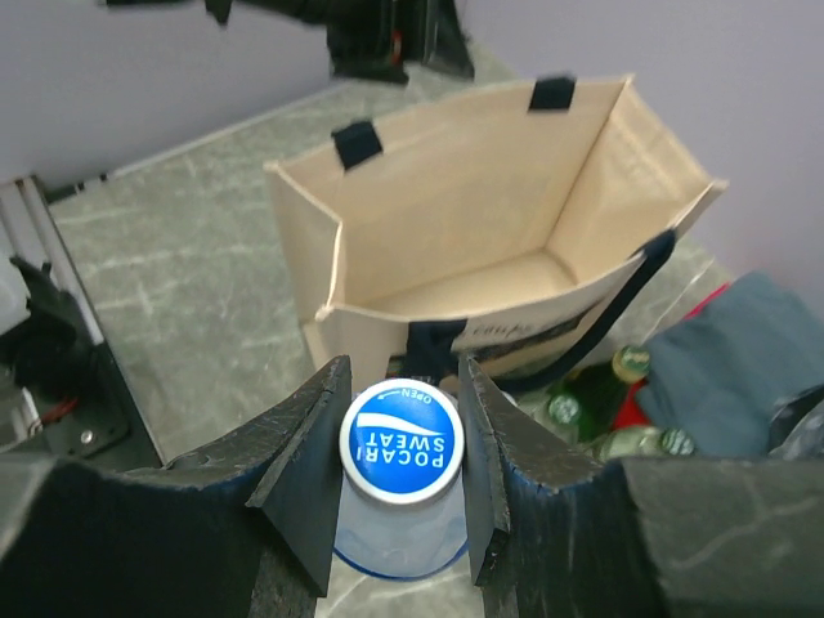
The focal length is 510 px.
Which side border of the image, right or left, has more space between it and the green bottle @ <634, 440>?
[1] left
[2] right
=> 1
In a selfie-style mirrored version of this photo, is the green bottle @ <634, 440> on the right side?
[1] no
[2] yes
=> 1
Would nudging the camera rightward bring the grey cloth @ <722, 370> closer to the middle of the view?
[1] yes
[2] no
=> 1
